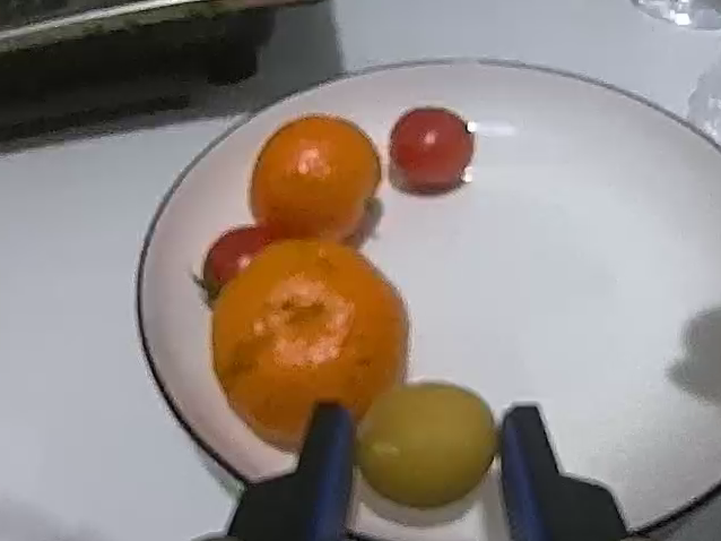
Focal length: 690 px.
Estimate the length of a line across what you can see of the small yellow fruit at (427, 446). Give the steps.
Actual size ≈ 2.3 cm
Edges: (427, 383), (427, 507)
Size in pixels = 507 − 383 = 124 px
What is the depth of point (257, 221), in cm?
19.1
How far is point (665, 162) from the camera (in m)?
0.214
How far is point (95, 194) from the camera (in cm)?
24.1
